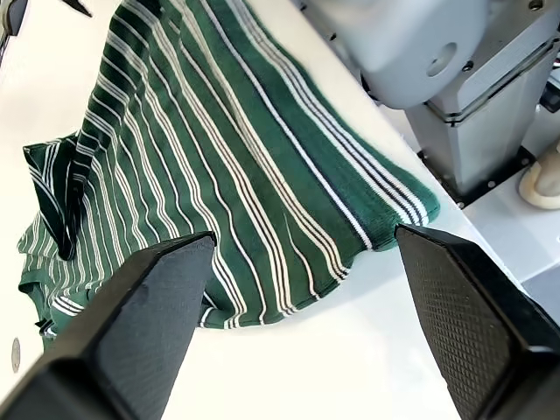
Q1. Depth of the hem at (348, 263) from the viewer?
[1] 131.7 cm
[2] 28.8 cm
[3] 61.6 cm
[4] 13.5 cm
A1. 4

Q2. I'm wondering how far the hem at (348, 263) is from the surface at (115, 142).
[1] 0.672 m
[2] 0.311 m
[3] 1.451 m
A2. 2

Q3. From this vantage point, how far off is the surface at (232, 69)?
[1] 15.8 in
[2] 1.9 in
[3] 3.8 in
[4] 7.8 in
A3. 4

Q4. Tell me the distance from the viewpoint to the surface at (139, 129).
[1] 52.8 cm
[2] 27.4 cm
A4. 2

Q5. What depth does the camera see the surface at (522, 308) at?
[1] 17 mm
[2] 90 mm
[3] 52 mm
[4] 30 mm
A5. 3

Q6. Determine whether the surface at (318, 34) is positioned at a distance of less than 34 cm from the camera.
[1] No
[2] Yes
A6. 2

